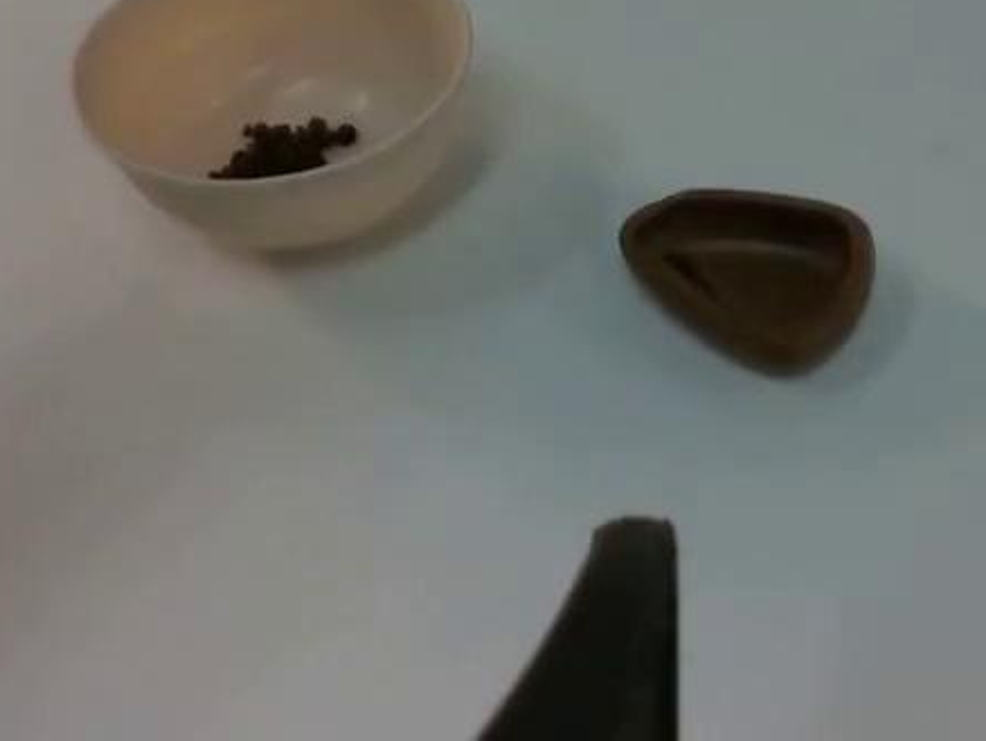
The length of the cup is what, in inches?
Best guess, 3.6 inches.
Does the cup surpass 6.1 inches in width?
no
